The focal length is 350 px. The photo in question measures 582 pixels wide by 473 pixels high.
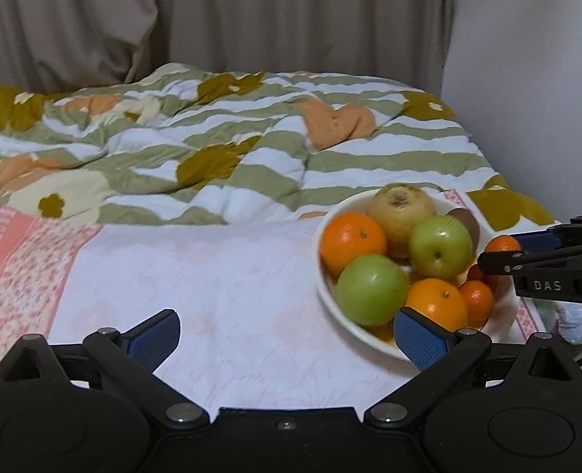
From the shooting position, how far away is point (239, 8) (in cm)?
110.8

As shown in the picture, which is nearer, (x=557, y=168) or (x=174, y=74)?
(x=557, y=168)

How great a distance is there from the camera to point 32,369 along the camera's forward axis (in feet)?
0.249

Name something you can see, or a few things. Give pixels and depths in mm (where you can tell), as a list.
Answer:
- yellowish pear (401, 205): 302 mm
- crumpled white bag (578, 319): 568 mm
- white bowl (329, 291): 278 mm
- white wall (566, 72)
- cloth (203, 282): 318 mm
- mandarin (502, 243): 245 mm

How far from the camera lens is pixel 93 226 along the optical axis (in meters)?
0.407

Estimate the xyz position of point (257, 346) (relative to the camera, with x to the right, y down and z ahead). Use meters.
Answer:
(-0.027, 0.090, 0.273)

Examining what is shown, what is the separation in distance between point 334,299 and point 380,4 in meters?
1.323

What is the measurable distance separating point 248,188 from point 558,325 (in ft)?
2.455

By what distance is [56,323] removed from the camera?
0.275 metres

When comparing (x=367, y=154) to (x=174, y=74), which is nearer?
(x=367, y=154)

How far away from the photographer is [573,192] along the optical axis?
0.643 metres

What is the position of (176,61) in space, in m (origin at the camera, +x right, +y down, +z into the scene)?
(-0.457, -0.701, 1.215)

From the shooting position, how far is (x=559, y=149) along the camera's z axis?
67.3 centimetres

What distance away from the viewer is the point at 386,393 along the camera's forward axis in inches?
9.63

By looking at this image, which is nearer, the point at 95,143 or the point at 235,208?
the point at 235,208

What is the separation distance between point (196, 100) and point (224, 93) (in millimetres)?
97

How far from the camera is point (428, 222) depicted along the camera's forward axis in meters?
0.267

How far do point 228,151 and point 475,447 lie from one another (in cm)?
78.7
